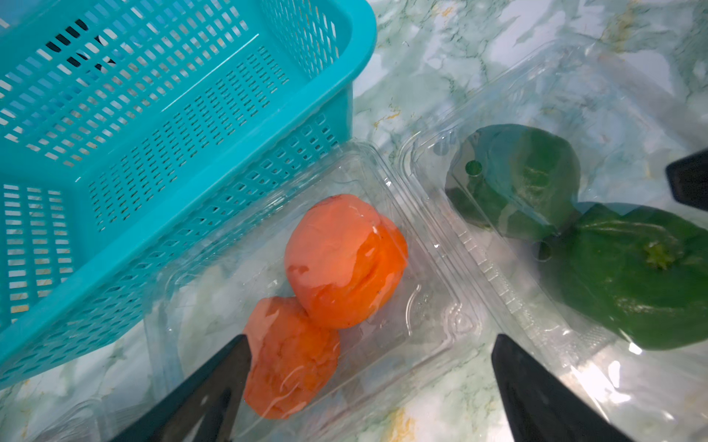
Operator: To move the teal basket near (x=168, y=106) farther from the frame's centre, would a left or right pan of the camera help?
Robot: right
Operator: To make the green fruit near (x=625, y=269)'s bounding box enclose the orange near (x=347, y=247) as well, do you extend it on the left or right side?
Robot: left
